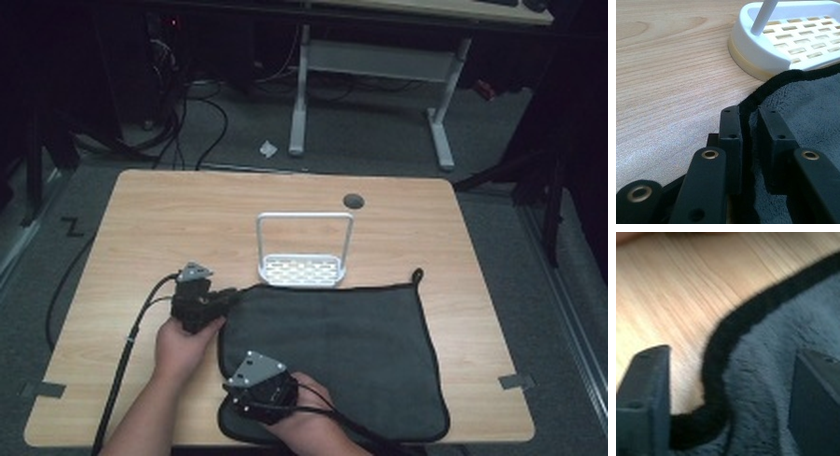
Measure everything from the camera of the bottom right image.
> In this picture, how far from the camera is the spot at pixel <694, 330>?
Roughly 14.1 cm.
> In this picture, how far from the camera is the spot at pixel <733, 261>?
Roughly 16.3 cm.
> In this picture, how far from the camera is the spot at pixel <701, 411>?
Roughly 10.6 cm.
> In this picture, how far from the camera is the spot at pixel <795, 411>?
Roughly 9.9 cm.
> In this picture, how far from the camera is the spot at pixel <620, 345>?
Roughly 13.2 cm.
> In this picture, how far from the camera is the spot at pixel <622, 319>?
Roughly 13.8 cm.
